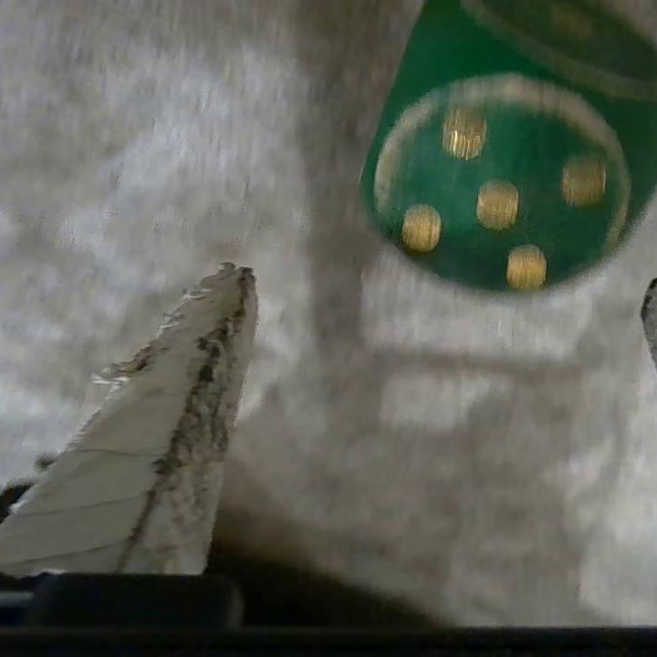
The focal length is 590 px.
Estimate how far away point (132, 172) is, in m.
0.181
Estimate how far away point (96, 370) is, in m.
0.269
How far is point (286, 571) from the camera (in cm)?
40.4
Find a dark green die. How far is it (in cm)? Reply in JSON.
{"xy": [519, 156], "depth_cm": 9.7}
